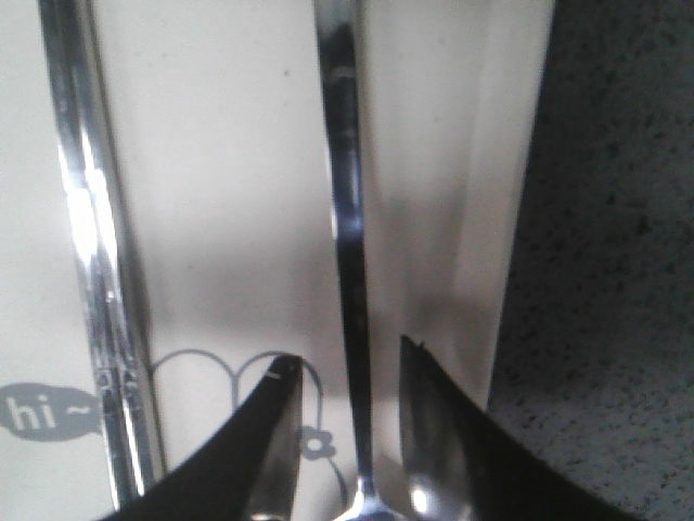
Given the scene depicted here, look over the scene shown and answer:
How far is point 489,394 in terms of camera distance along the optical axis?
143 mm

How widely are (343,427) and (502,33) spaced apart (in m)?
0.10

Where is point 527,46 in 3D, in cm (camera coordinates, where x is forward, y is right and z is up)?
(11.4, 3.9, 4.3)

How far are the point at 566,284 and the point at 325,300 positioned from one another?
60 millimetres

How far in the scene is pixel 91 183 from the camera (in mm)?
123

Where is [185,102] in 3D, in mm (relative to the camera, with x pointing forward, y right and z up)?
(118, -35, 32)

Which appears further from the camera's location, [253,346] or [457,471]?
[253,346]

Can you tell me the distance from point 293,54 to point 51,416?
11.3 centimetres

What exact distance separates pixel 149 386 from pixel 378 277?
68 mm

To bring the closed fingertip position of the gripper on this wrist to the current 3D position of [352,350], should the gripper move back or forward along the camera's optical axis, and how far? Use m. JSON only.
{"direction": "forward", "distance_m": 0.021}

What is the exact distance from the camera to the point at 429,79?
0.12 meters

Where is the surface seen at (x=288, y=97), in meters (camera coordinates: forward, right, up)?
(0.118, -0.012, 0.033)

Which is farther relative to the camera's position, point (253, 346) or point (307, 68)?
point (253, 346)

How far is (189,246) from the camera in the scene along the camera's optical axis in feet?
0.42

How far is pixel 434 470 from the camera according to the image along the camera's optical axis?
0.09 meters

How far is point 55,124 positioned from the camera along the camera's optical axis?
12.0 cm

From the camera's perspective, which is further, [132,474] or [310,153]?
[132,474]

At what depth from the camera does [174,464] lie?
148 millimetres

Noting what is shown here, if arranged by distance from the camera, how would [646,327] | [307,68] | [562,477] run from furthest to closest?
1. [646,327]
2. [307,68]
3. [562,477]

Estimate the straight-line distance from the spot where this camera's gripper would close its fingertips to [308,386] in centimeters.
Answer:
2.8

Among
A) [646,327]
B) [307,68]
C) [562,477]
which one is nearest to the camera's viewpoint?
[562,477]

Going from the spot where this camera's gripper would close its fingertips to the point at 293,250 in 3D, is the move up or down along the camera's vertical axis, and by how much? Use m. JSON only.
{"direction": "up", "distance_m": 0.031}

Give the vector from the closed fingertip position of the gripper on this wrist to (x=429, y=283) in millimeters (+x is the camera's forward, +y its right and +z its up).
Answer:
(15, 18, 23)

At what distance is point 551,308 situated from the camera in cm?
13.5

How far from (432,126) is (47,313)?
10.4 cm

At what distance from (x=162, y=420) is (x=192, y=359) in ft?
0.07

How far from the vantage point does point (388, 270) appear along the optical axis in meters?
0.13
